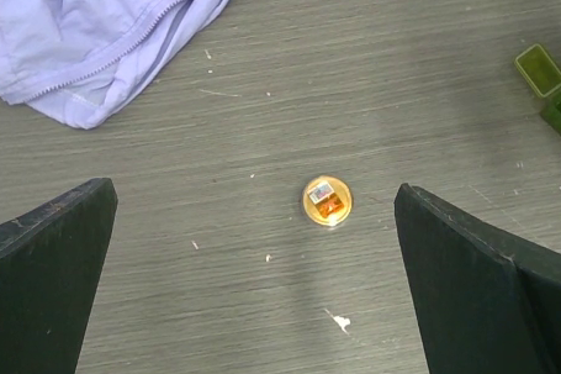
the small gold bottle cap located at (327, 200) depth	36.0 cm.
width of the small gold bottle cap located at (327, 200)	3.8 cm.
